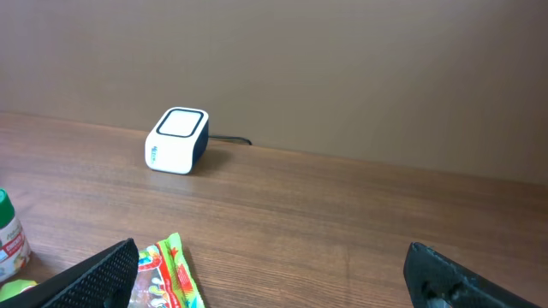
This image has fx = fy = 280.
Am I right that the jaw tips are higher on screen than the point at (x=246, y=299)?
yes
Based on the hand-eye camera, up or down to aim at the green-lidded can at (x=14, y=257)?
down
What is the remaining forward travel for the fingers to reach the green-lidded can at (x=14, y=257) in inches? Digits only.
5.6
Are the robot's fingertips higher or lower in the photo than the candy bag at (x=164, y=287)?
higher
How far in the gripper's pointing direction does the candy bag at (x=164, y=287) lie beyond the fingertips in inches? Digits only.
4.3
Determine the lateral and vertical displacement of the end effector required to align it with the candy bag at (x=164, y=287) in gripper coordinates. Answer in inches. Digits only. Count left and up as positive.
+4.0, -5.9
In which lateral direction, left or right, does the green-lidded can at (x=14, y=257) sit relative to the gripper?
left
